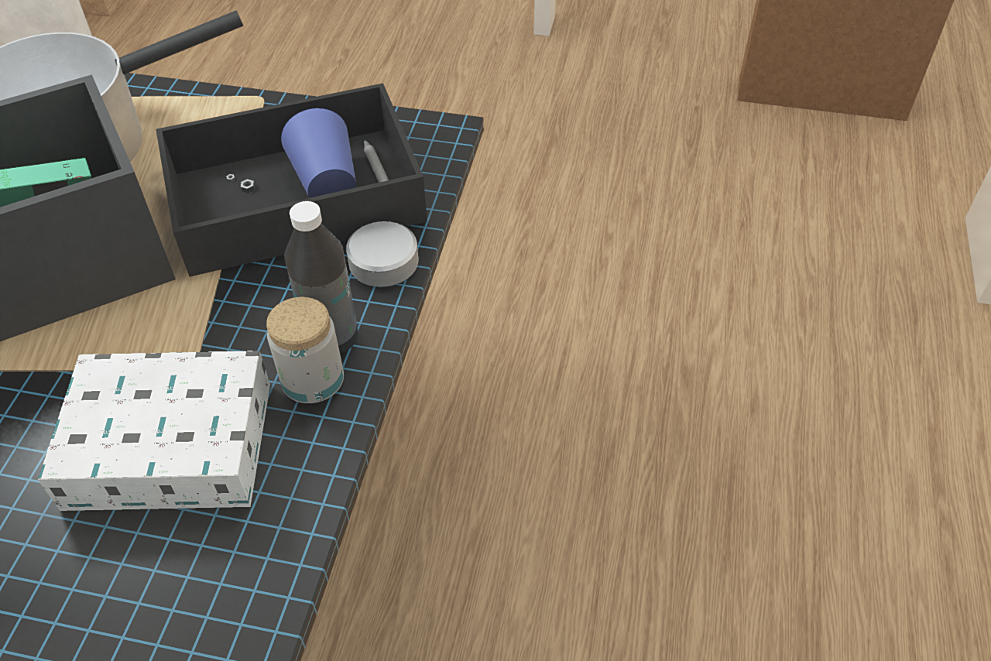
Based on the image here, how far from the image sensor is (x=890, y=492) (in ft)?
5.98

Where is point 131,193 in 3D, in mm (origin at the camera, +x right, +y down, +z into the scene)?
(-399, -150, 1059)

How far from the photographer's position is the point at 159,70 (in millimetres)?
2705

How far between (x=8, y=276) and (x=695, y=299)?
1.46 metres

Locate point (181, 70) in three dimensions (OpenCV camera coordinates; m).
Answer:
(-0.878, -0.726, 2.705)

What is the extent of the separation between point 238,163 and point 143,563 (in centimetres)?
58.3

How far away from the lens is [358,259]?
1146 mm

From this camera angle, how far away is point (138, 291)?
1158 millimetres

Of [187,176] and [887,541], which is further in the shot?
[887,541]

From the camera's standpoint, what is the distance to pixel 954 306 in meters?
2.12

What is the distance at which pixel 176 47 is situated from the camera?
1279 millimetres

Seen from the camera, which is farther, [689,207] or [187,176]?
[689,207]

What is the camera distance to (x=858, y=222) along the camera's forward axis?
229.1 cm

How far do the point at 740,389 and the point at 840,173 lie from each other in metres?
0.75

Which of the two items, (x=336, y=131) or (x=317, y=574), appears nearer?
(x=317, y=574)

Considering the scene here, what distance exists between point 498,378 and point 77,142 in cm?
101.8

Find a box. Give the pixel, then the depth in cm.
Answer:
(158, 432), 95.9 cm

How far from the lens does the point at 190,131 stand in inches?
49.21

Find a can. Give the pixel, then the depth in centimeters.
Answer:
[382,254], 115.2 centimeters
